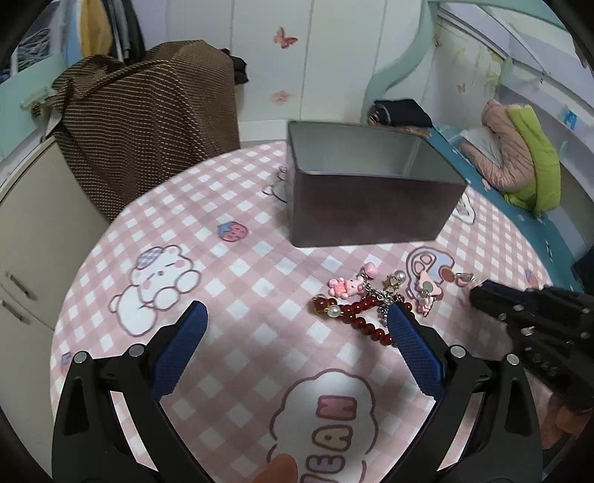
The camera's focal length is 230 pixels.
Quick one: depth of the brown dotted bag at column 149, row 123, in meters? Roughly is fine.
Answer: 0.41 meters
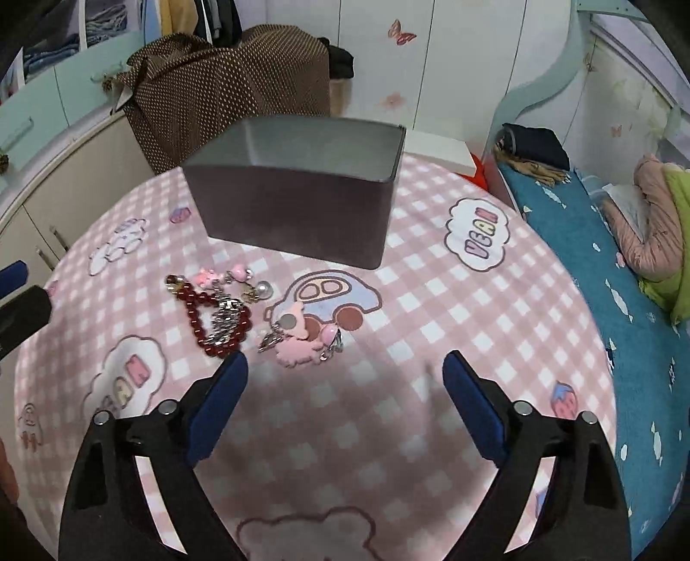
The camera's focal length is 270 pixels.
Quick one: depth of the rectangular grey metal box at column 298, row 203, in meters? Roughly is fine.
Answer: 0.15 meters
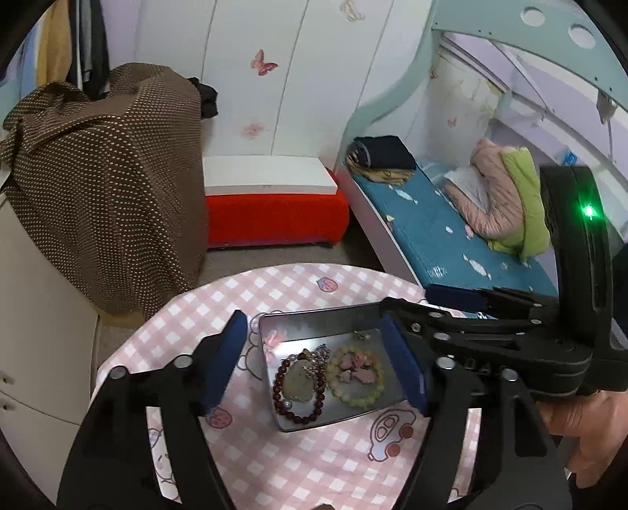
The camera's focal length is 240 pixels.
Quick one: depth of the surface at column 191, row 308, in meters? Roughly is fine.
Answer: 0.24 meters
